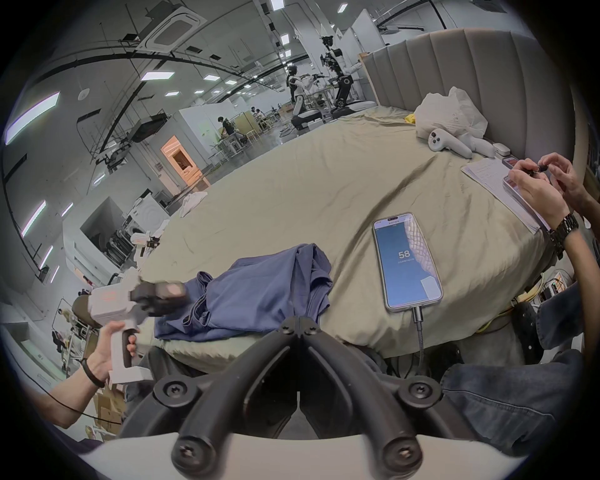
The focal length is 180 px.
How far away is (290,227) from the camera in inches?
14.61

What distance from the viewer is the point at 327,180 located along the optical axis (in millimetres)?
440

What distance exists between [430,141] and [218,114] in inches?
314.28

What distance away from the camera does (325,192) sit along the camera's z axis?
1.330 ft

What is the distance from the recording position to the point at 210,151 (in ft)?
19.270

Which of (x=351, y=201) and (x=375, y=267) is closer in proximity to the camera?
(x=375, y=267)

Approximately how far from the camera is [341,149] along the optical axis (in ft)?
1.784

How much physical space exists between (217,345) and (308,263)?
0.204 metres

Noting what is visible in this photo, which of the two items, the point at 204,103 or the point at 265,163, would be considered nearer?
the point at 265,163

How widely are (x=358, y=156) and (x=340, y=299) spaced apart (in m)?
0.415

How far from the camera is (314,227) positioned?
0.336 metres

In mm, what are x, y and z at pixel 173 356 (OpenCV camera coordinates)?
(-280, 258, 270)

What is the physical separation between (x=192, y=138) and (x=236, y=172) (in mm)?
6719

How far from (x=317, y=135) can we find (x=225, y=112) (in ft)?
24.105

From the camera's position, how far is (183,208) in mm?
987

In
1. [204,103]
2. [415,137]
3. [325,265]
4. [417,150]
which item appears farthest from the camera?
[204,103]

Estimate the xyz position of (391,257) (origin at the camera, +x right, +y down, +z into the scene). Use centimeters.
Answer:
(12.2, 2.3, 21.9)

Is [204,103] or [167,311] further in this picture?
[204,103]

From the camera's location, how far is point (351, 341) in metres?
0.182

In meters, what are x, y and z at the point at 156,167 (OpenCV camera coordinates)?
(-6.016, -3.072, 5.418)

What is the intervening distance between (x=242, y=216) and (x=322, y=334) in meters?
0.487

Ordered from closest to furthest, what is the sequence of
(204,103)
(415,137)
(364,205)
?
(364,205), (415,137), (204,103)

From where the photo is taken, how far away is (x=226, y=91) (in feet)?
16.357
